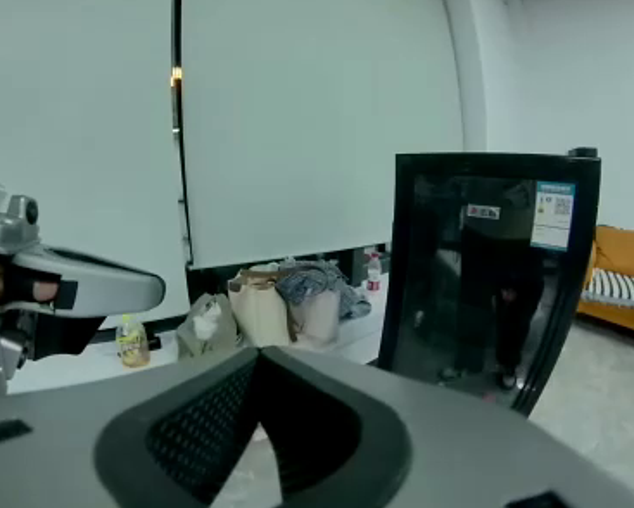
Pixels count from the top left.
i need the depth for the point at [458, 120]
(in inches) About 60.8in
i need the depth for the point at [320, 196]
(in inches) About 45.1in
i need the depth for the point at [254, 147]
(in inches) About 36.9in
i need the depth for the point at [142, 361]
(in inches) About 29.8in
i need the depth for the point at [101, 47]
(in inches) About 19.3in
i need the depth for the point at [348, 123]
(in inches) About 44.1in
